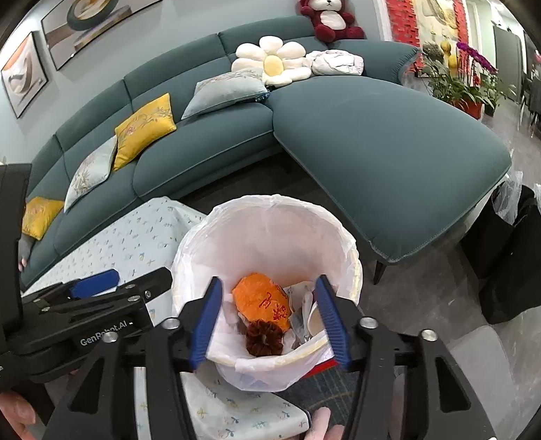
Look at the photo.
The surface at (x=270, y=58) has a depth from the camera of 109 centimeters.
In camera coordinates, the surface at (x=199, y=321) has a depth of 8 centimeters.
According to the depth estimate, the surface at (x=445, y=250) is 63 centimeters from the camera.
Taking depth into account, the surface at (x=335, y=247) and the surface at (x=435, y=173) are 33 centimeters apart.
